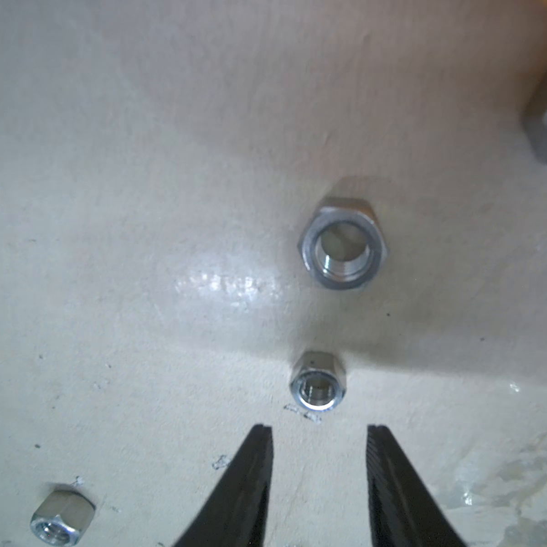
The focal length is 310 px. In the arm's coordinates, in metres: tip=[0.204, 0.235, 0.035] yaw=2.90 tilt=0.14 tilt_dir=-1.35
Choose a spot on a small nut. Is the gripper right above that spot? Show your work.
Small nut: pixel (317, 386)
Going straight down, the gripper lands at: (324, 400)
Gap right in the image: about -0.003 m
Gap up in the image: about 0.003 m
Image right, in the arm's axes = (cos(yaw), sin(yaw)) = (cos(2.90), sin(2.90)) = (-0.971, 0.239)
Image up, in the arm's axes = (-sin(yaw), cos(yaw)) = (-0.239, -0.971)
Move = gap right * image right + gap up * image up = -0.003 * (-0.971, 0.239) + 0.003 * (-0.239, -0.971) = (0.002, -0.004) m
New position = tip + move = (0.204, 0.235) + (0.002, -0.004) = (0.206, 0.231) m
Distance to move = sqrt(0.002^2 + (-0.004)^2) = 0.004 m
Lined up (within 0.02 m)? 0.004 < 0.02, so yes
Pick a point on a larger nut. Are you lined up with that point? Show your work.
Larger nut: pixel (343, 248)
Going straight down, the gripper lands at: (324, 400)
Gap right in the image: about 0.006 m
Gap up in the image: about 0.052 m
Image right, in the arm's axes = (cos(yaw), sin(yaw)) = (cos(2.90), sin(2.90)) = (-0.971, 0.239)
Image up, in the arm's axes = (-sin(yaw), cos(yaw)) = (-0.239, -0.971)
Move = gap right * image right + gap up * image up = 0.006 * (-0.971, 0.239) + 0.052 * (-0.239, -0.971) = (-0.018, -0.049) m
New position = tip + move = (0.204, 0.235) + (-0.018, -0.049) = (0.186, 0.186) m
Distance to move = sqrt((-0.018)^2 + (-0.049)^2) = 0.052 m
Lined up (within 0.02 m)? 0.052 >= 0.02, so no
